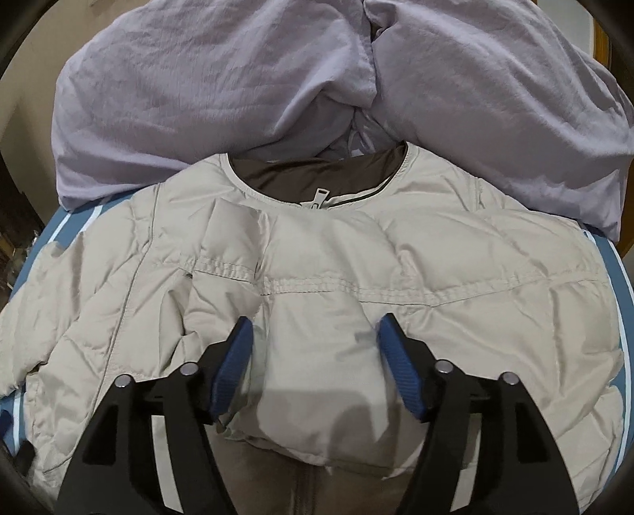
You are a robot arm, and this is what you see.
distance from camera to point 375,133, in cm? Number only.
25.0
What is the true 3D distance from the sleeve at pixel 317,349 to the beige puffer jacket at pixel 475,285, in cm? Number only.
10.0
Point 209,296 nearer to the lens than point 338,83? Answer yes or no.
Yes.
depth check: the sleeve at pixel 317,349 beyond point 220,372? Answer yes or no.
Yes.
